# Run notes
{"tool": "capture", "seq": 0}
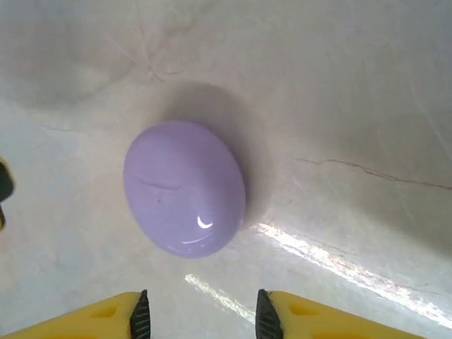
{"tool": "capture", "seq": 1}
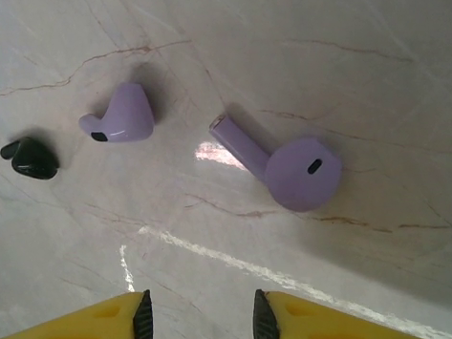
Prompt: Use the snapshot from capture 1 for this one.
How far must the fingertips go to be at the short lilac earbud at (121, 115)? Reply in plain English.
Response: Estimated at 5.4 cm.

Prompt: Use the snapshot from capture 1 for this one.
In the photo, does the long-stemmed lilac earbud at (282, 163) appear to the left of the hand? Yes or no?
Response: no

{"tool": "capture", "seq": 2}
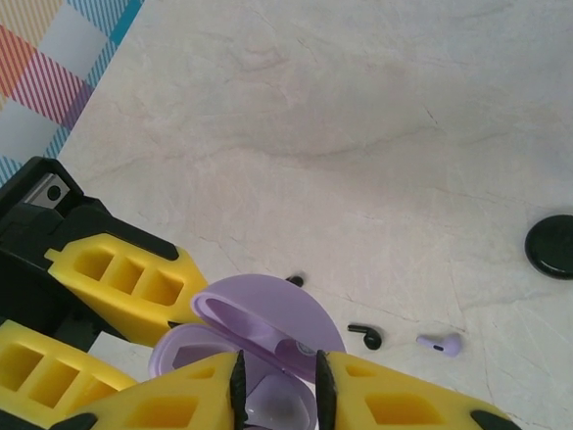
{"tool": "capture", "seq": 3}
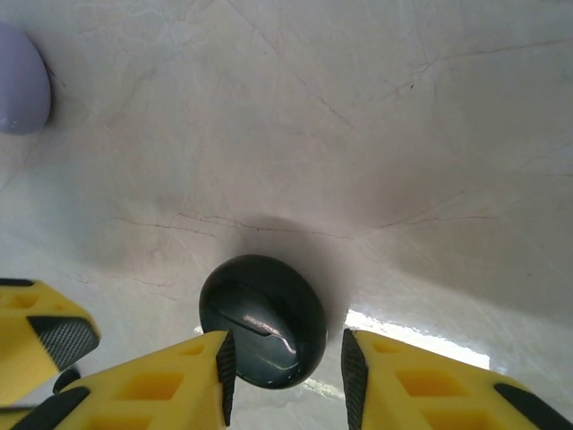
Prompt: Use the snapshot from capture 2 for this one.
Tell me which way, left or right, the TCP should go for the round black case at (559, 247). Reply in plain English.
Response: Hmm, right.

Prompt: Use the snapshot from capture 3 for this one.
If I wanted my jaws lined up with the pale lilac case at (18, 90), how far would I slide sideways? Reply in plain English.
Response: About 11.6 cm left, I think.

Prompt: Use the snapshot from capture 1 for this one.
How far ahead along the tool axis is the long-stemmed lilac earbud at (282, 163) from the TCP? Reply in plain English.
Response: That'd be 1.2 cm.

